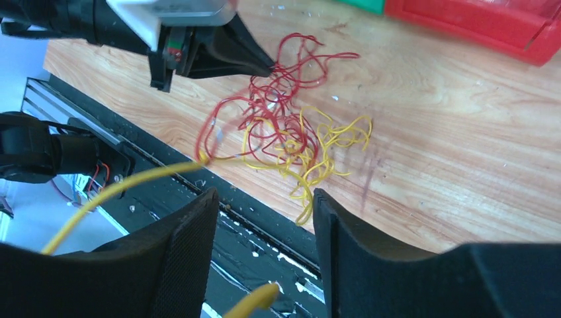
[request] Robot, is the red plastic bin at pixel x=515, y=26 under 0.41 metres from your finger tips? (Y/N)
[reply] Y
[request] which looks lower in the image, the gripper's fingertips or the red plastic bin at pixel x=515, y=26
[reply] the gripper's fingertips
